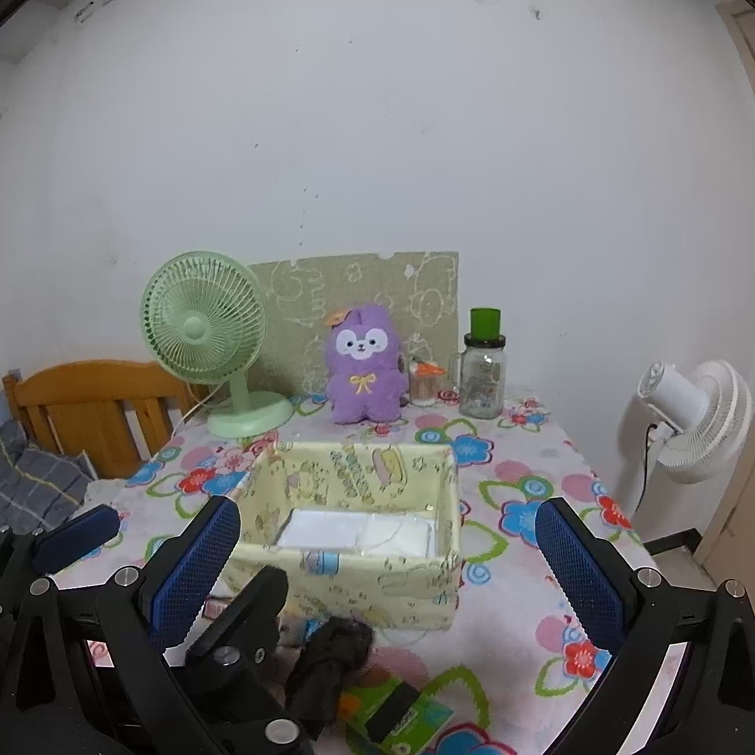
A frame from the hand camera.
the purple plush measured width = 12.6 cm
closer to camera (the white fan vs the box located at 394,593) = the box
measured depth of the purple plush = 59.9 cm
